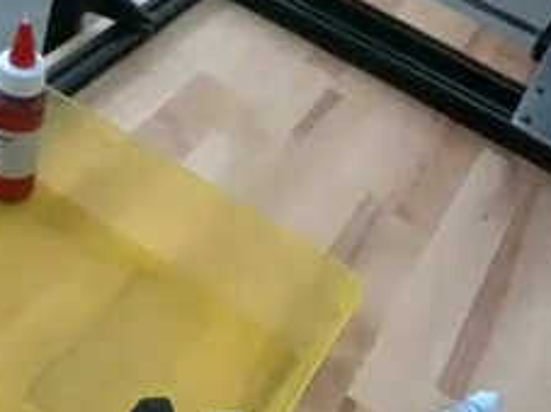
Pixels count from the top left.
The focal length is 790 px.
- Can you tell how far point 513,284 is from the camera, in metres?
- Point 513,284 sits about 0.591 metres away.
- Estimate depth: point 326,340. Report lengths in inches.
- About 16.9 inches.
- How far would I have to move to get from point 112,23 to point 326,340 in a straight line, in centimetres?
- They're about 33.3 centimetres apart.
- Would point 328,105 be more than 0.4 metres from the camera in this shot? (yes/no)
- Yes.
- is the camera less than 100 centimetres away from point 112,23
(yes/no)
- Yes.
